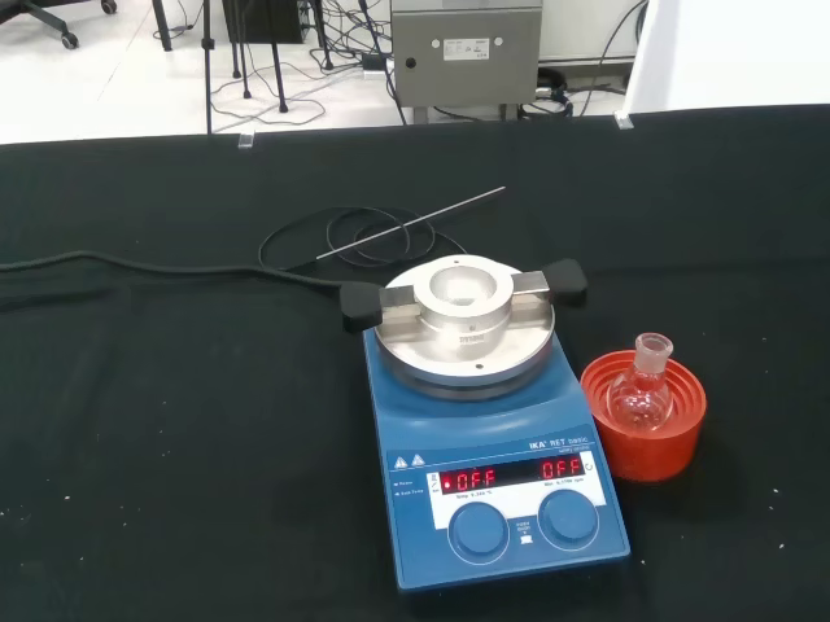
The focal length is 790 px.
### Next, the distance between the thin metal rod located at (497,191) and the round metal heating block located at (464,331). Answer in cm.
38.2 cm

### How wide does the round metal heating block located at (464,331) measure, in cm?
13.4 cm

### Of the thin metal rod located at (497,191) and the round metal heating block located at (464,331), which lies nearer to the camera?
The round metal heating block

